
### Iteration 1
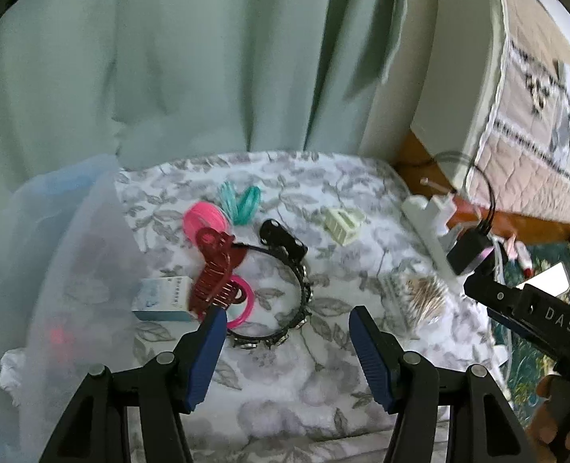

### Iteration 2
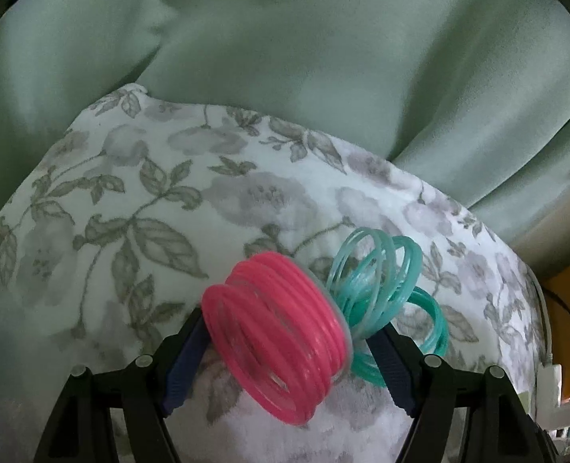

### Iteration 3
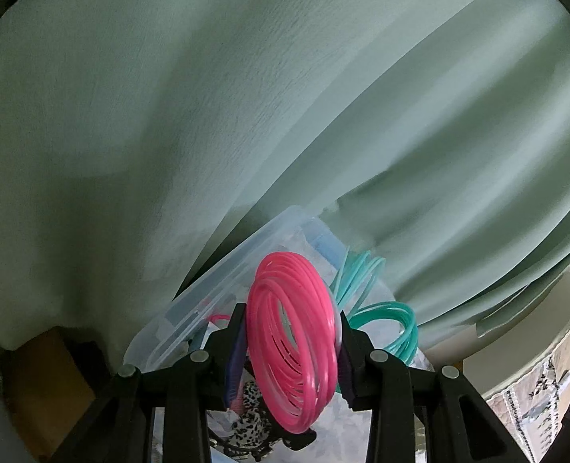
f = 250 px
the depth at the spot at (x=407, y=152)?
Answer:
About 17.6 inches.
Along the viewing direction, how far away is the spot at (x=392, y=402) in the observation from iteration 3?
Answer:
1.9 inches from the camera.
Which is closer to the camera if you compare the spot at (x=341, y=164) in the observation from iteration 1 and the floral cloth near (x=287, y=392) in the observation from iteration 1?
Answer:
That's the floral cloth near (x=287, y=392) in the observation from iteration 1.
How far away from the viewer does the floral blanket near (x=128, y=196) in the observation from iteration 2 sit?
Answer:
5.7 inches from the camera.
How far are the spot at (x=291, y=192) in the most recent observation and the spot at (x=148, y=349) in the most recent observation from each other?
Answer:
Around 15.6 inches.
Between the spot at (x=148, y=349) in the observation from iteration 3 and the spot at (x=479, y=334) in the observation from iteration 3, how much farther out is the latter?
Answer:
12.8 inches more distance.
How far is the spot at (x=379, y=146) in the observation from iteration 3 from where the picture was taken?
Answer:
Somewhere near 15.7 inches.
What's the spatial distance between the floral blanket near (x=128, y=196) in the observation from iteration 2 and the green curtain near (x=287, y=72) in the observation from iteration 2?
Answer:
~6.2 inches
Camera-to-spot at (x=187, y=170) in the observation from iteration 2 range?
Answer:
It's 6.6 inches away.
